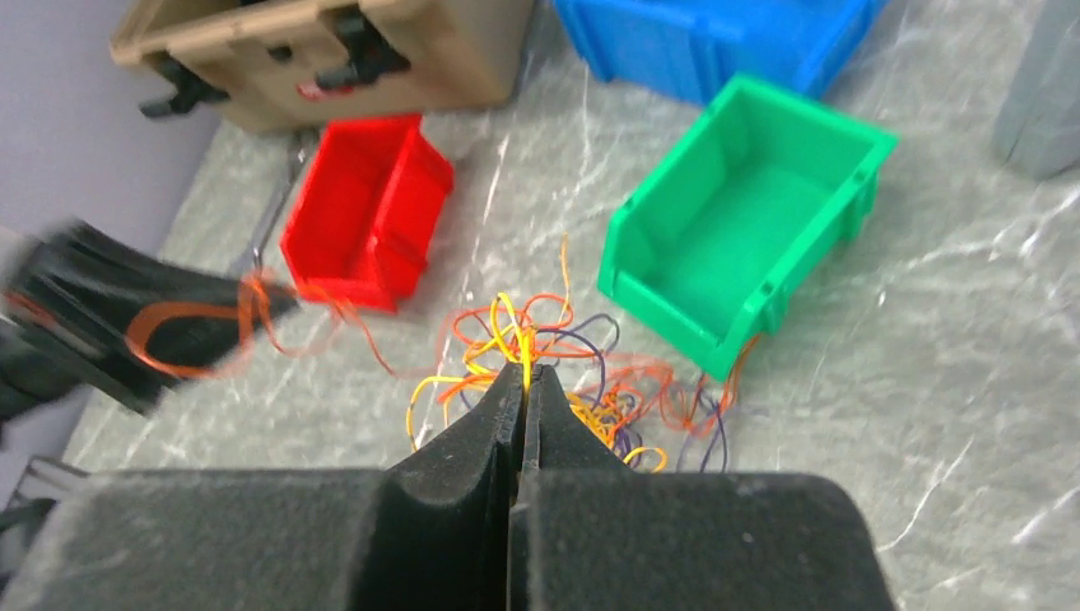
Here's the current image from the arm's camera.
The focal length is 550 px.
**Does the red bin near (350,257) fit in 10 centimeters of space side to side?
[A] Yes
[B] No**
B

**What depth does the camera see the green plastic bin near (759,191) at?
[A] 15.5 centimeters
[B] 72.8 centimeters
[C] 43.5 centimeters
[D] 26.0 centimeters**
C

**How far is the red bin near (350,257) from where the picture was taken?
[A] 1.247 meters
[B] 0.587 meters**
B

